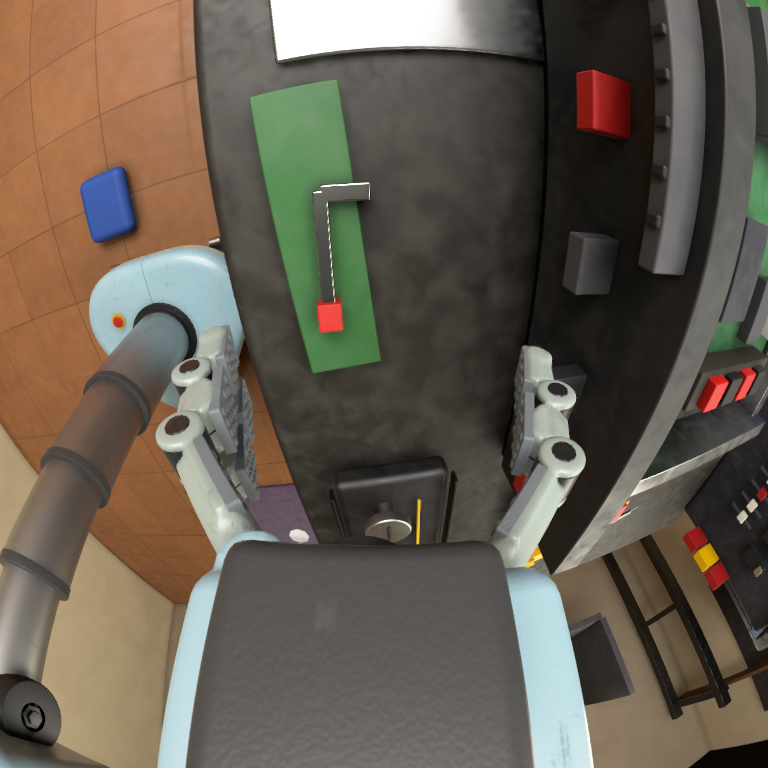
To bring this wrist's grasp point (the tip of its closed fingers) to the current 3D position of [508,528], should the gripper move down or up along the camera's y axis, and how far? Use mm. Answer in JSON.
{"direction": "down", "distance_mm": 42}

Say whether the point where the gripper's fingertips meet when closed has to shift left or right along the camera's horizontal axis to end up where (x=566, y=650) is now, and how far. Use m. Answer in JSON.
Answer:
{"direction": "right", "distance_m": 0.031}

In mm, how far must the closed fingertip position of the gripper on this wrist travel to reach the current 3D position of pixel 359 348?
246

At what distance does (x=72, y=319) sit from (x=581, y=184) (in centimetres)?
152.7

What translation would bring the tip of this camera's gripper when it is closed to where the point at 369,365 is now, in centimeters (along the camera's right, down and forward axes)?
(-1.5, -1.4, 27.2)

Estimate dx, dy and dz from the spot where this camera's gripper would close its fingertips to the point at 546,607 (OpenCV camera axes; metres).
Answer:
(0.028, 0.044, -0.101)

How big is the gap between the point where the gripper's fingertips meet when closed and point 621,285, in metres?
0.199

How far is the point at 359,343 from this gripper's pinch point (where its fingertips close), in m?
0.243

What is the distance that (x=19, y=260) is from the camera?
762 mm

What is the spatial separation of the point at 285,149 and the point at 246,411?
250 mm

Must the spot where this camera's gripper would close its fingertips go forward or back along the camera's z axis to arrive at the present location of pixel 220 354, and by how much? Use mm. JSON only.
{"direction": "back", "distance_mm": 31}

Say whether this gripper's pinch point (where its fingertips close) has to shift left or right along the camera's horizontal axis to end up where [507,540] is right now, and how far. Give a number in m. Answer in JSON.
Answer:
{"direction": "right", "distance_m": 0.031}

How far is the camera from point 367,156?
281mm

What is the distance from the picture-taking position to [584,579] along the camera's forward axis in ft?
8.327

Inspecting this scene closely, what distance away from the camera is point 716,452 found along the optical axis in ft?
1.477

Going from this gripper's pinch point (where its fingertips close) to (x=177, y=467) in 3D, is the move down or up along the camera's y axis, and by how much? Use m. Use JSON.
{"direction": "down", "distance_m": 0.030}

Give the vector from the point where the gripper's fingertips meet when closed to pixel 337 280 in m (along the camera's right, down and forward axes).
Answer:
(-0.044, -0.095, 0.193)

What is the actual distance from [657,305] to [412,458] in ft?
1.331

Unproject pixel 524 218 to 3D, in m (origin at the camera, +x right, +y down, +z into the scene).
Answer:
(0.151, -0.178, 0.333)

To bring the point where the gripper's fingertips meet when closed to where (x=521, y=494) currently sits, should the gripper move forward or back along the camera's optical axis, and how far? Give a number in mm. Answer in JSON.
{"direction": "back", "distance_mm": 63}
